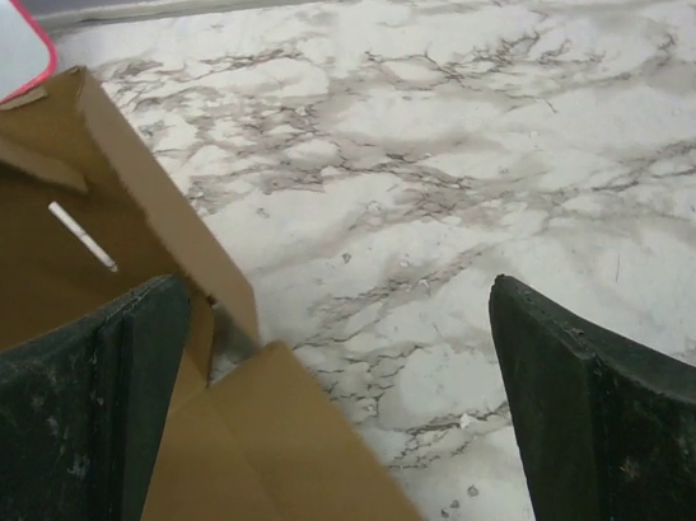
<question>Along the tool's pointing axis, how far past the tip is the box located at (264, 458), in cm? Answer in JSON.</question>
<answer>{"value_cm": 1.8}</answer>
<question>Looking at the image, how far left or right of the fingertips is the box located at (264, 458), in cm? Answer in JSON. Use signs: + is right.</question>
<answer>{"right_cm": -4.8}</answer>
